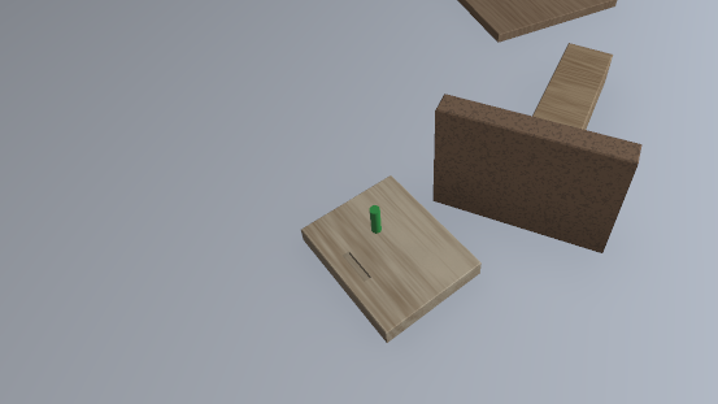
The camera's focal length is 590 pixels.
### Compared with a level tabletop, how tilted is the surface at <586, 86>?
Roughly 0°.

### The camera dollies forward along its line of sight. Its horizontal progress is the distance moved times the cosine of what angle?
Roughly 52°.

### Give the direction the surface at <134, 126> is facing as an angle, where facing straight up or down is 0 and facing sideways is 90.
Roughly 0°.

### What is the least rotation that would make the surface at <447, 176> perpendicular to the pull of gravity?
Roughly 90°.

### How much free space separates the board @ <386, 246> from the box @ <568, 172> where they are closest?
Roughly 1.3 centimeters.

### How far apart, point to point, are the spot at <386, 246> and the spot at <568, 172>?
Roughly 11.3 centimeters.

